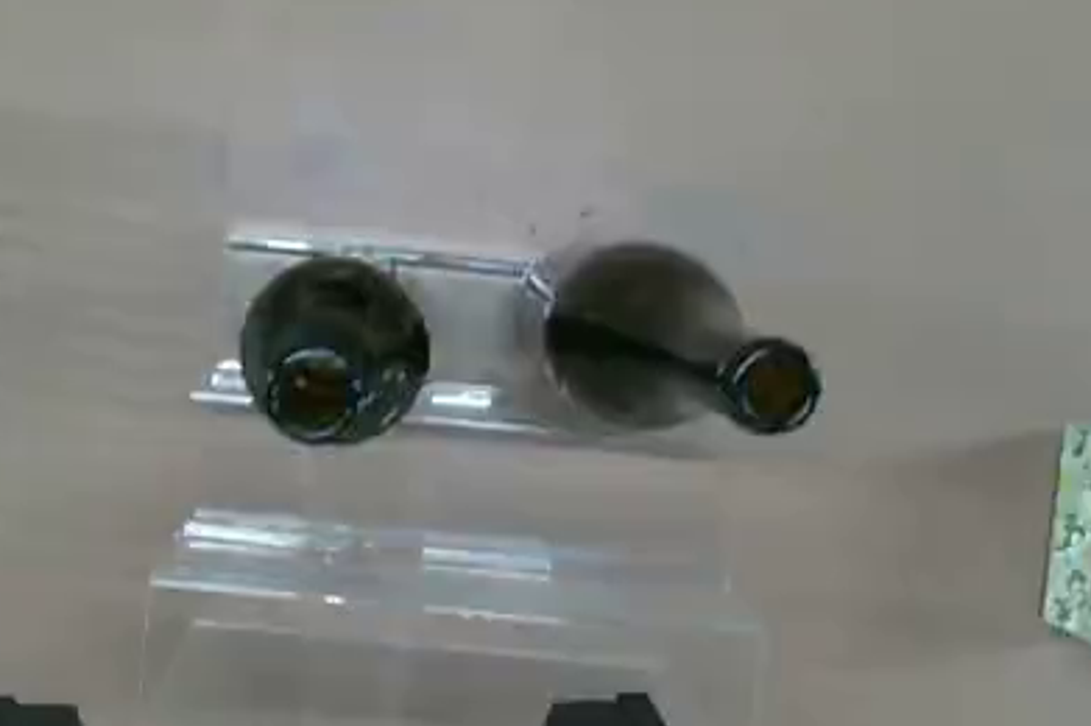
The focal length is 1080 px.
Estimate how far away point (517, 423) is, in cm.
63.8
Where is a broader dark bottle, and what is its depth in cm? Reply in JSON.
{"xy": [333, 347], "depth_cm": 29.0}
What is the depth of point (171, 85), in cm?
62.1
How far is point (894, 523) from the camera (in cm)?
64.3
